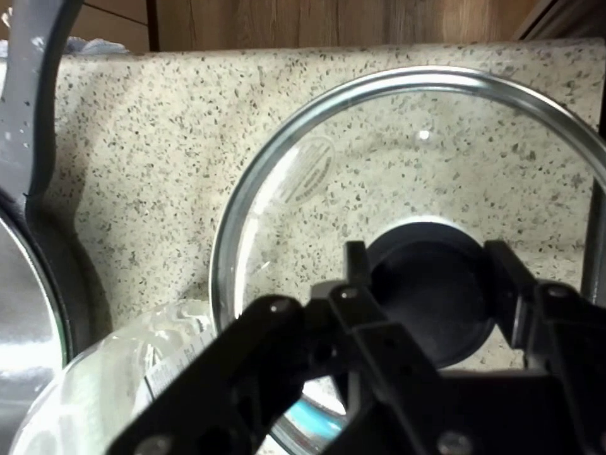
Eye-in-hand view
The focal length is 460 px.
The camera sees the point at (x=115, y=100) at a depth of 363 mm.
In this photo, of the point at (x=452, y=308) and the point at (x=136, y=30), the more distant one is the point at (x=136, y=30).
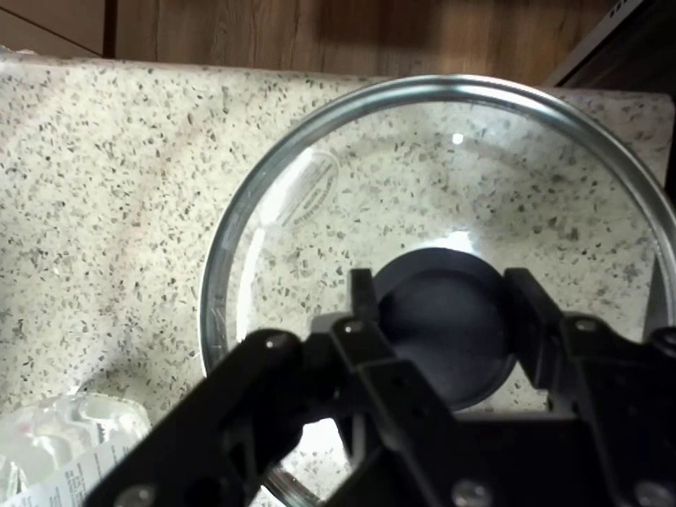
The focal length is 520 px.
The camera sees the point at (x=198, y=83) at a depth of 274 mm.
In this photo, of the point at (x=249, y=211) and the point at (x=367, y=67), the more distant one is the point at (x=367, y=67).
